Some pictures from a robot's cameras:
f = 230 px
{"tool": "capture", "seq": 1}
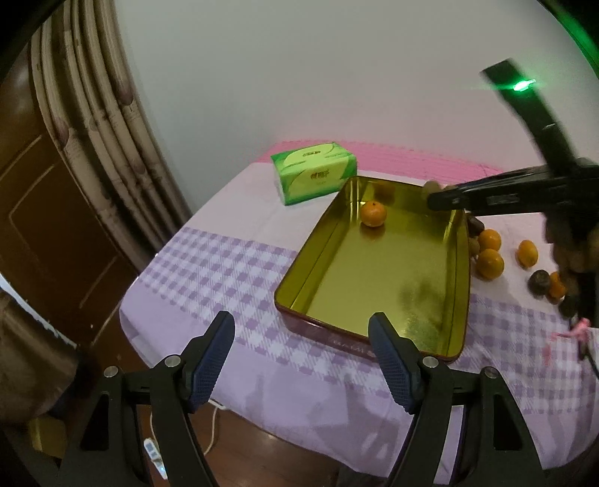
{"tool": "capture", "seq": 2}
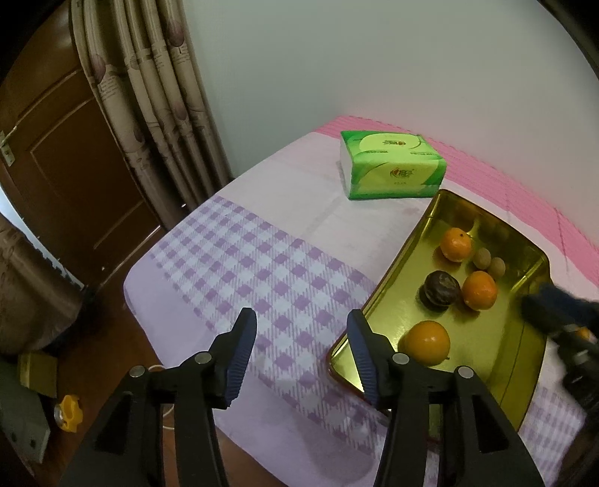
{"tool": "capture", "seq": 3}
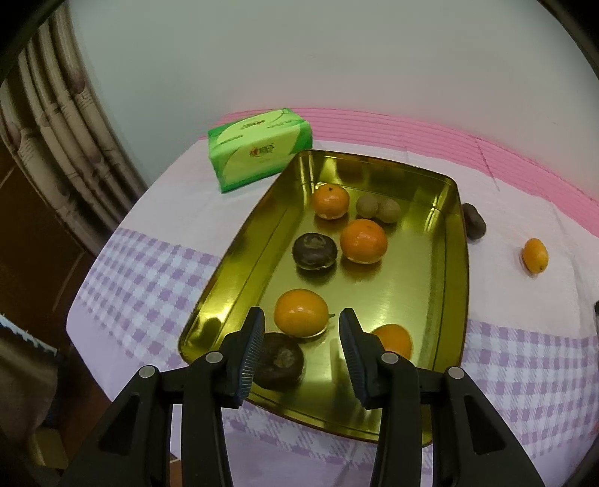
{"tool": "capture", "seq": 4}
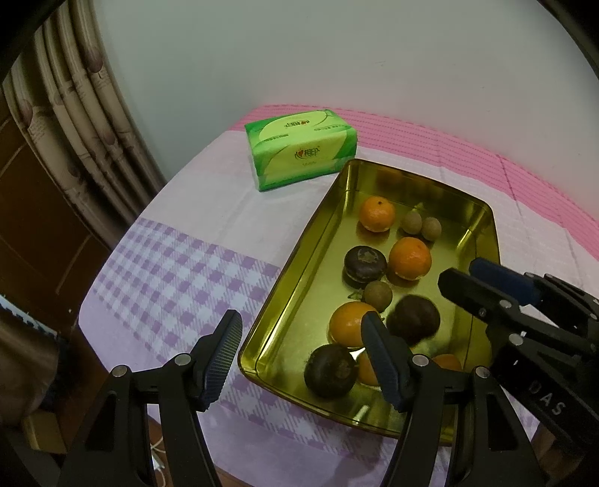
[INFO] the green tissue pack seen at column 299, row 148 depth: 251 millimeters
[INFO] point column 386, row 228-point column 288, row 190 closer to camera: Point column 386, row 228
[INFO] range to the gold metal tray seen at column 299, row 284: 205 millimeters
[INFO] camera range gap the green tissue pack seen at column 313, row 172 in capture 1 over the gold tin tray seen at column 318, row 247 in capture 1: 75 millimeters
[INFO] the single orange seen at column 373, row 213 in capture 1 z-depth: 299 millimeters
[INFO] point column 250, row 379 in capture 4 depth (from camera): 131 millimeters
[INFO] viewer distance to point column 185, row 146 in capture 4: 717 millimeters
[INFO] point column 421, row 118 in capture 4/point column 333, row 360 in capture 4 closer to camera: Point column 333, row 360 in capture 4
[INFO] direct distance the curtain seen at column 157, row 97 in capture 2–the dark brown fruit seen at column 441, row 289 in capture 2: 1033 millimeters
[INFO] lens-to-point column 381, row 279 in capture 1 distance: 255 millimeters
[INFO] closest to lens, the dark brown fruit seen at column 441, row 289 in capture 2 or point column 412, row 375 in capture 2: Point column 412, row 375 in capture 2
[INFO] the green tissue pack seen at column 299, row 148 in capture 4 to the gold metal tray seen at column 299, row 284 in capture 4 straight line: 159 millimeters
